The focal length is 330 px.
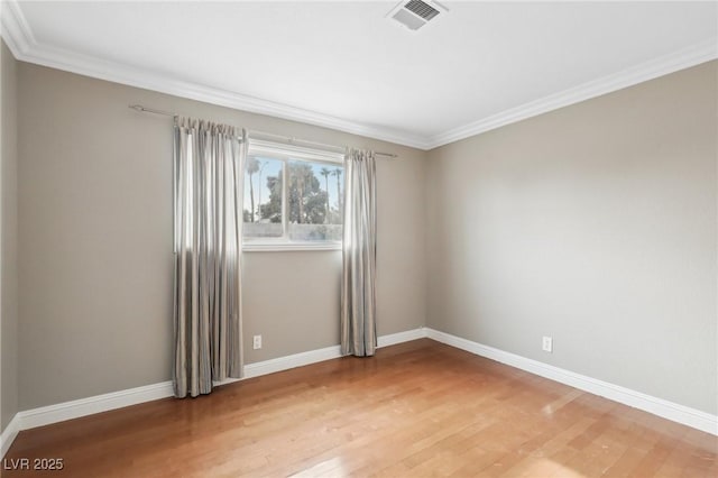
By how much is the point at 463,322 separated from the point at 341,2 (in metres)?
3.40

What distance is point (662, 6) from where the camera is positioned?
1.86 meters

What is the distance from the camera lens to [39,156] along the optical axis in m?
2.29

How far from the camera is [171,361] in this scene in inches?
107

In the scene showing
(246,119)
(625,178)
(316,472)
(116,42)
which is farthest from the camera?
(246,119)

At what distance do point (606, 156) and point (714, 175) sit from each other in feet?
2.18

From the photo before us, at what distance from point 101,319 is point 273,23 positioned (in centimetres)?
241

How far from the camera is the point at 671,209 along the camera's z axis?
2.42 meters

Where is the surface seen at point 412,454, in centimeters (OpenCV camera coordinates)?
(32, 130, 200)

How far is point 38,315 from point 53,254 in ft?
1.40

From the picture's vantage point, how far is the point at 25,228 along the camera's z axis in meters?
2.24

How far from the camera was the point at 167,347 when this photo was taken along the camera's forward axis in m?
2.71

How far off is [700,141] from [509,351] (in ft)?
7.61

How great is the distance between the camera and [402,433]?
87.5 inches

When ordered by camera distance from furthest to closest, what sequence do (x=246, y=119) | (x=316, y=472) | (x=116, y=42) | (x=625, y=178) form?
(x=246, y=119)
(x=625, y=178)
(x=116, y=42)
(x=316, y=472)

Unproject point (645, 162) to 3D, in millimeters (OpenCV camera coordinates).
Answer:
(2193, -588, 2535)

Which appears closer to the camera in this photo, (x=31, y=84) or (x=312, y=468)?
(x=312, y=468)

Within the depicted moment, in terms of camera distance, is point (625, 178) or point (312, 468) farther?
point (625, 178)

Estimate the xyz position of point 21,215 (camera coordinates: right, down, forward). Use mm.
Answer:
(-2271, -155, 2232)

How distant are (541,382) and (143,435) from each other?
320cm

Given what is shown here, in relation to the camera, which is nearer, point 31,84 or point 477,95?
point 31,84

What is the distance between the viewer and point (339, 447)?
208 cm

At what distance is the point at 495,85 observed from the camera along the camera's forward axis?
284cm
